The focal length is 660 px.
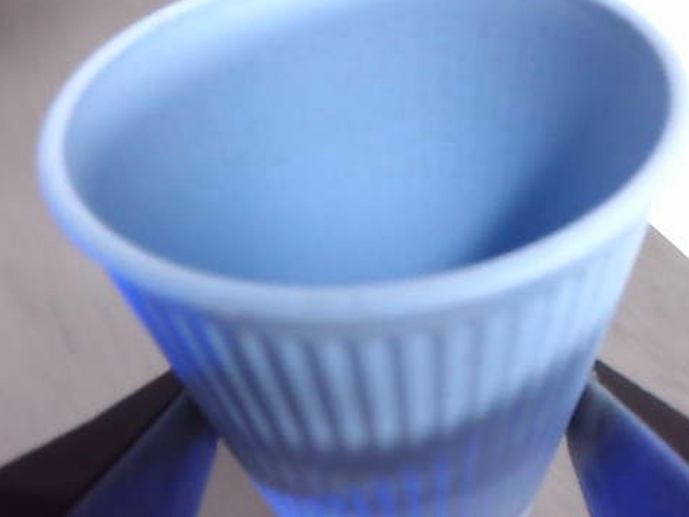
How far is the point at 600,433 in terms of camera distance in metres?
0.11

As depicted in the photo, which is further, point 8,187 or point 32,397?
point 8,187

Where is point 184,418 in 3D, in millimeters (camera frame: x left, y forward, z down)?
(26, 111, 26)

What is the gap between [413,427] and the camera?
76 mm

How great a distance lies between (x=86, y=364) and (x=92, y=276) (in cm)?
4.7

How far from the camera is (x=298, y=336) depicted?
0.203 feet

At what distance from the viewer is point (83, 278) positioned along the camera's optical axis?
35.7cm

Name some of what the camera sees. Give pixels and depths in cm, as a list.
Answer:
- cup (370, 253): 14.2 cm

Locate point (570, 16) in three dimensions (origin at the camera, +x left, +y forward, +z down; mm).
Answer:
(-34, 96, -37)

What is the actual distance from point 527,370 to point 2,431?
0.30 m

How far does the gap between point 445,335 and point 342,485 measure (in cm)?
3.7

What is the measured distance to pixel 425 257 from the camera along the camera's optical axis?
0.464 ft

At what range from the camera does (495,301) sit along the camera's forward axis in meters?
0.06

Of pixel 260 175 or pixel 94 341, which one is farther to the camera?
pixel 94 341

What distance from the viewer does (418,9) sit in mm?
110

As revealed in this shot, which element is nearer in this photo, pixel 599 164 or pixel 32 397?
pixel 599 164

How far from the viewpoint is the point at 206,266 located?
11.9 cm

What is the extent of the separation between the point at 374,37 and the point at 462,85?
18mm
